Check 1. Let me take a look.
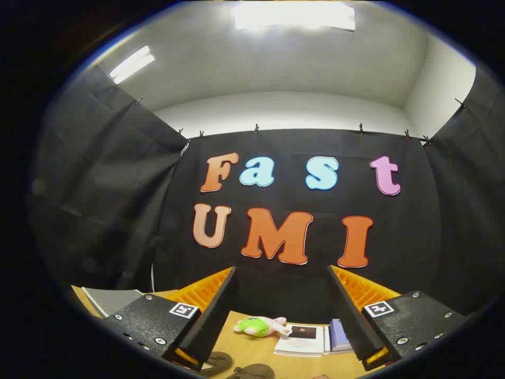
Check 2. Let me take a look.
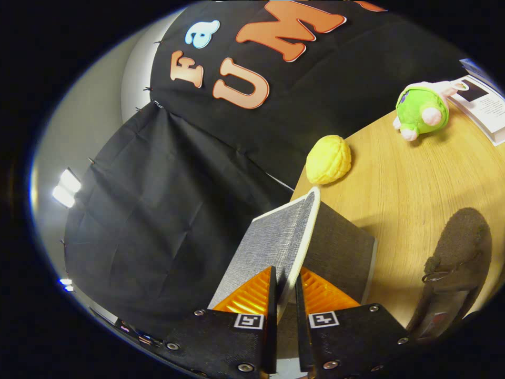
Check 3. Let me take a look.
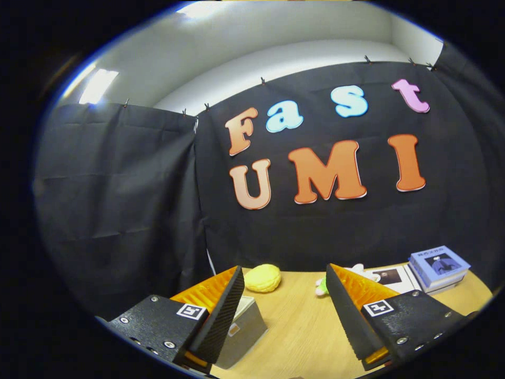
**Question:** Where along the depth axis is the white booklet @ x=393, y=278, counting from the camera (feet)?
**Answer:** Roughly 1 ft

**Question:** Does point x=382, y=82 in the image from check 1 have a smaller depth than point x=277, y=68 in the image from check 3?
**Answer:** No

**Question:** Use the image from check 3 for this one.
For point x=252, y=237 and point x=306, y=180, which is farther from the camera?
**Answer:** Point x=252, y=237

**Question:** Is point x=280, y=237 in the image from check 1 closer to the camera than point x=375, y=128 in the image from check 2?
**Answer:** No

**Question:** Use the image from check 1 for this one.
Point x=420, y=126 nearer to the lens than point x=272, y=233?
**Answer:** No

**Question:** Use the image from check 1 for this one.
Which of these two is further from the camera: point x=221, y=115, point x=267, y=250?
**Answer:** Point x=221, y=115

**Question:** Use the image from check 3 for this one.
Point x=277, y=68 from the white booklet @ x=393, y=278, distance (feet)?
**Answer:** Roughly 6 ft

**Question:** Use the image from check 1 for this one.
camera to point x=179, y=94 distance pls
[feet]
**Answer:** Roughly 8 ft

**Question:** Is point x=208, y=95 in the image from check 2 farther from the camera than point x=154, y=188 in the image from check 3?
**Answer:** No

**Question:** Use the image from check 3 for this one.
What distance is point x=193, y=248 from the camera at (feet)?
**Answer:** Roughly 3 ft

